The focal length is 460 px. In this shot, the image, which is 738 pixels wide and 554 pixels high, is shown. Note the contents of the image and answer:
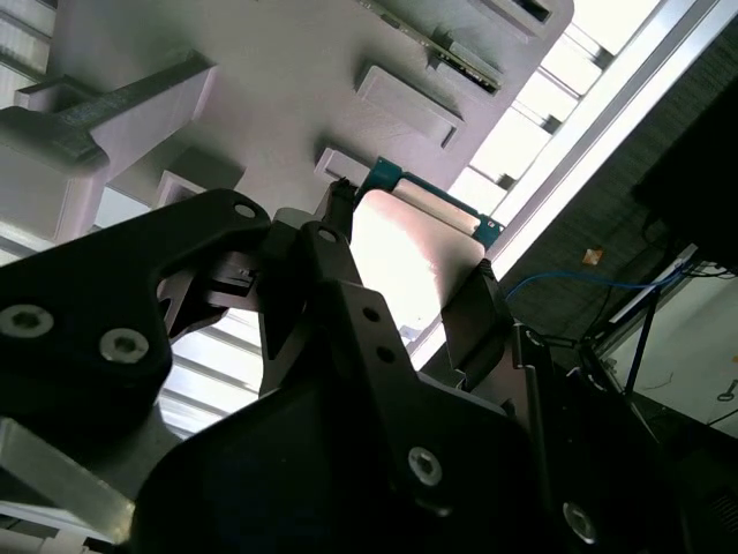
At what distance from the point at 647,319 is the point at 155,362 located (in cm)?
129.7

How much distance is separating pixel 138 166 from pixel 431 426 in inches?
9.94

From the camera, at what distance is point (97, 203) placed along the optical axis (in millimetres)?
135

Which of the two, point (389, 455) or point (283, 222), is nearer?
point (389, 455)

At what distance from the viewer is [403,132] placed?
249 millimetres

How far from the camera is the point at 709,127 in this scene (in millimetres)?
1035

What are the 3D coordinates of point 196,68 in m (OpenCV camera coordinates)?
(-0.083, -0.100, 0.220)

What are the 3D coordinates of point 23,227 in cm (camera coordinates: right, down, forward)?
(-9.7, -1.3, 12.7)

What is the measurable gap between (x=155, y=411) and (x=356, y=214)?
8.5 centimetres

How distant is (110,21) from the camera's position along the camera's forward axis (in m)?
0.22

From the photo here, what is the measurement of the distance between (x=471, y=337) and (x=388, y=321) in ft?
0.18

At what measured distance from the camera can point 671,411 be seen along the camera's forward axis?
149.9 cm

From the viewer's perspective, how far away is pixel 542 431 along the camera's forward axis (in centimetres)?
8.2

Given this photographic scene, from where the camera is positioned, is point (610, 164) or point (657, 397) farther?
point (657, 397)

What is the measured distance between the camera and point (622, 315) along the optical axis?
42.44 inches

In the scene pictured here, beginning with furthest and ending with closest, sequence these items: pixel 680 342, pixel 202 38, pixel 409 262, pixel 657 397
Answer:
1. pixel 657 397
2. pixel 680 342
3. pixel 202 38
4. pixel 409 262

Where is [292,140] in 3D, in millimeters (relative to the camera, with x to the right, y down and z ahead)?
(-42, -74, 252)

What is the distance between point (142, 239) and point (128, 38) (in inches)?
7.64

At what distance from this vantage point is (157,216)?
0.307ft

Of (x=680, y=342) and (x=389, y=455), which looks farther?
(x=680, y=342)

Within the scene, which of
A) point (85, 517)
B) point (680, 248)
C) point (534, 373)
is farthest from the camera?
point (680, 248)

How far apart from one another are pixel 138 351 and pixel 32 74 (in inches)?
10.11

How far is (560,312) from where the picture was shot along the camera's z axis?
1.37 metres
